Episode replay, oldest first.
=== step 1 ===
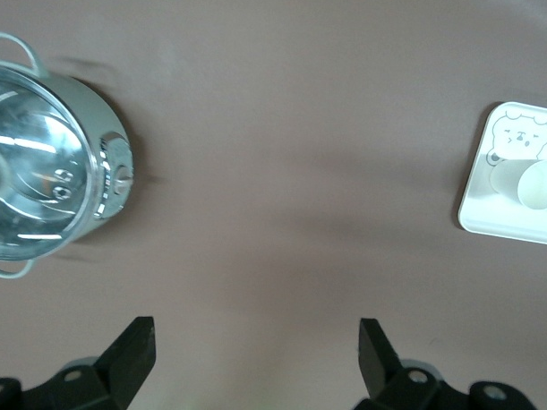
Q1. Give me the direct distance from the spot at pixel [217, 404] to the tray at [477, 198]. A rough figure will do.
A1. 24 inches.

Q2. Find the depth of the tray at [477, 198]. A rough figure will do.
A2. 23 inches.

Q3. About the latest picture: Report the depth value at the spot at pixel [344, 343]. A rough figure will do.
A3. 26 inches.

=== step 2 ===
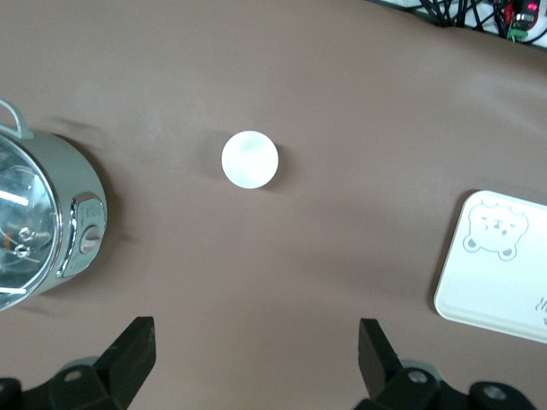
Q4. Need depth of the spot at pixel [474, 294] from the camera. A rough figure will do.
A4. 23 inches.

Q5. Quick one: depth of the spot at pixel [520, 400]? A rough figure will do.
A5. 4 inches.

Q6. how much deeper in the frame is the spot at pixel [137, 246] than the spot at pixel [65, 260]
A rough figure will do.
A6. 4 inches.

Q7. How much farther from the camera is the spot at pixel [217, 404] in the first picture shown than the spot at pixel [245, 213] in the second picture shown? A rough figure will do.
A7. 4 inches.

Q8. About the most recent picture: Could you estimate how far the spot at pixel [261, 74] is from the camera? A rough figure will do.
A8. 21 inches.

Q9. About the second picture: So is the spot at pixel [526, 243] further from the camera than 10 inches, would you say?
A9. Yes.

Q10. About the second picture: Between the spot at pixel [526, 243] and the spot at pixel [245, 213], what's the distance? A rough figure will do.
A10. 18 inches.

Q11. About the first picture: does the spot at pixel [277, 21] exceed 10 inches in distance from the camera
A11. Yes.

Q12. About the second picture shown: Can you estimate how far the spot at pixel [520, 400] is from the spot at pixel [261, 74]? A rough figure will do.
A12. 21 inches.

